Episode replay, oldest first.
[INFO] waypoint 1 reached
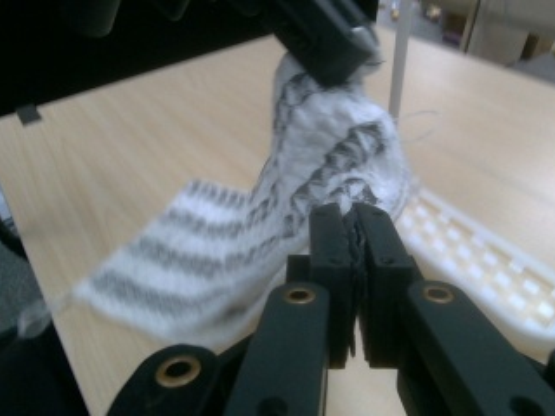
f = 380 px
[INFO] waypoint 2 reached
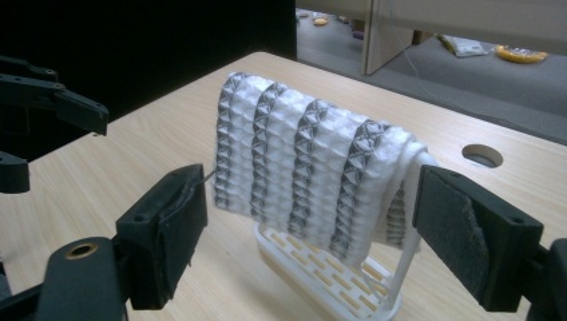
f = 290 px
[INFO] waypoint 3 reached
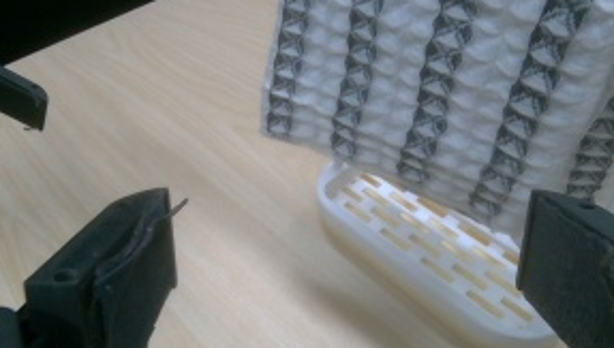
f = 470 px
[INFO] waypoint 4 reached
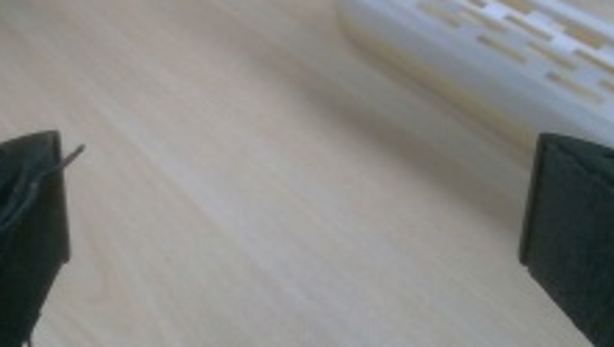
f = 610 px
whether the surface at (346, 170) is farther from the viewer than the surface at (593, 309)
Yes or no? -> Yes.
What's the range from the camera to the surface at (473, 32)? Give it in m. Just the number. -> 0.256
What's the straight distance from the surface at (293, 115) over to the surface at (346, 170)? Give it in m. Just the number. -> 0.035
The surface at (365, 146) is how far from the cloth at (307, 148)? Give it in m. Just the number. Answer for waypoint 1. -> 0.023
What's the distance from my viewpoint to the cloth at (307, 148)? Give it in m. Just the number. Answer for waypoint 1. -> 0.146
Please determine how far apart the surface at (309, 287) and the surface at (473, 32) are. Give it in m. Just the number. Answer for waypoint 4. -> 0.130
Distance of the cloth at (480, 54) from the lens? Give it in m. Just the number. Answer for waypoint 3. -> 0.166
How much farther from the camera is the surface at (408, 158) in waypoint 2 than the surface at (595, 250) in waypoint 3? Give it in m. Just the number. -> 0.065
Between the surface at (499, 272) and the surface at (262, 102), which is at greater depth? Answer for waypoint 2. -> surface at (262, 102)
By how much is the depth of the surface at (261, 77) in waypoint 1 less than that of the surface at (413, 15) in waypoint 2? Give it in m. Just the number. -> 0.964
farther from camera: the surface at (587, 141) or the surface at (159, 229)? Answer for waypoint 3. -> surface at (587, 141)
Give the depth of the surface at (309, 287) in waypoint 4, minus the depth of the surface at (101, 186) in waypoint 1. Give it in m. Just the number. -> -0.170
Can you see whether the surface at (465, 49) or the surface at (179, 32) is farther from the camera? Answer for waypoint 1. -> surface at (465, 49)
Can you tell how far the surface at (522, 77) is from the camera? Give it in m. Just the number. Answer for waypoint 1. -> 0.485
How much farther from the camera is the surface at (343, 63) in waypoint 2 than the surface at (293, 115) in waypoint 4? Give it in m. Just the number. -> 1.733
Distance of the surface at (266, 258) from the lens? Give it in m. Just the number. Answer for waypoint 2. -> 0.316
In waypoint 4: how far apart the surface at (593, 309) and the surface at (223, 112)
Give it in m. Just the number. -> 0.181
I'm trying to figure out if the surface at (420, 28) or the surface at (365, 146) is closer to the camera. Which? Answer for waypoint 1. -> surface at (365, 146)
